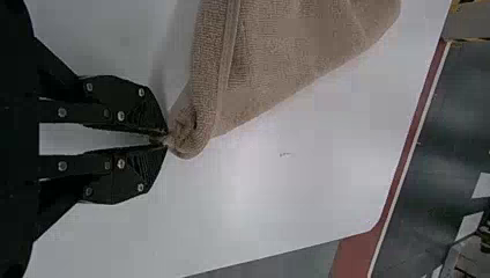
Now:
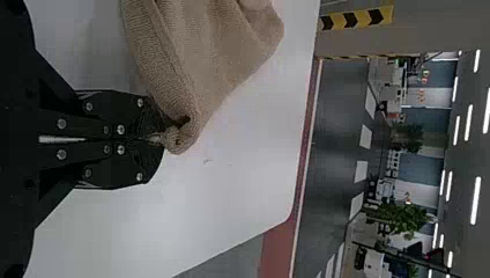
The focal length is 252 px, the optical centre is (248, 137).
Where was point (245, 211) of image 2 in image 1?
[321, 213]
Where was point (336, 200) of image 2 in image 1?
[442, 215]
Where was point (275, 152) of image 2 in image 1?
[368, 153]
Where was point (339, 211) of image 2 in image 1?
[442, 227]
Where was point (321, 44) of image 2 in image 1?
[454, 23]
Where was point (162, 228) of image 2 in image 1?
[229, 216]
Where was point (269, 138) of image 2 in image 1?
[363, 136]
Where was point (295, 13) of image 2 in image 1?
out of view
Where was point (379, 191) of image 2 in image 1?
out of view
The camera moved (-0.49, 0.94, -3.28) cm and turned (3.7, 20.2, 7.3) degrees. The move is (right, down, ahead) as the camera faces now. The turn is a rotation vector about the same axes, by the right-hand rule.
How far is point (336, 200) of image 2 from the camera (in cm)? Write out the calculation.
Match in image 1: (442, 215)
Lens distortion: small
With the camera's turn undone = (442, 215) rotated by (-3.7, -20.2, -7.3) degrees = (336, 201)
Shift in y = 201 - 200 = 1 px, too small to triangulate
Depth ~ 468.8 cm
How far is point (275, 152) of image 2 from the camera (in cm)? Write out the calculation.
Match in image 1: (368, 153)
Lens distortion: small
With the camera's turn undone = (368, 153) rotated by (-3.7, -20.2, -7.3) degrees = (274, 159)
Shift in y = 159 - 152 = 7 px, too small to triangulate
Depth ~ 48.5 cm
